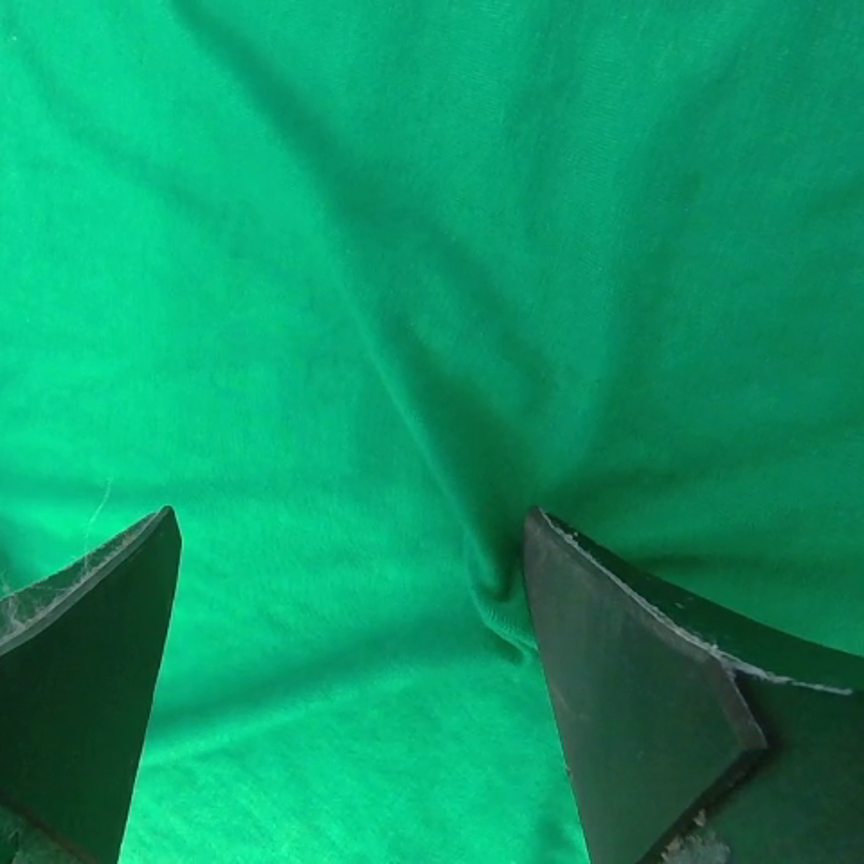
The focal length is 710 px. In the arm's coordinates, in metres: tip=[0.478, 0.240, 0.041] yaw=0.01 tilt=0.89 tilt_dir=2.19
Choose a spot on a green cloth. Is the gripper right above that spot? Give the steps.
Green cloth: pixel (348, 283)
Going straight down, the gripper lands at: (406, 506)
Offset right in the image: about -0.014 m
Offset up in the image: about 0.052 m
Image right, in the arm's axes = (cos(yaw), sin(yaw)) = (cos(0.01), sin(0.01)) = (1.000, 0.010)
Image up, in the arm's axes = (-sin(yaw), cos(yaw)) = (-0.010, 1.000)
Move = offset right * image right + offset up * image up = -0.014 * (1.000, 0.010) + 0.052 * (-0.010, 1.000) = (-0.015, 0.052) m
Goal = tip + move = (0.478, 0.240) + (-0.015, 0.052) = (0.463, 0.292) m
Distance to move = sqrt((-0.015)^2 + 0.052^2) = 0.054 m
Lined up (within 0.02 m)? 0.054 >= 0.02, so no
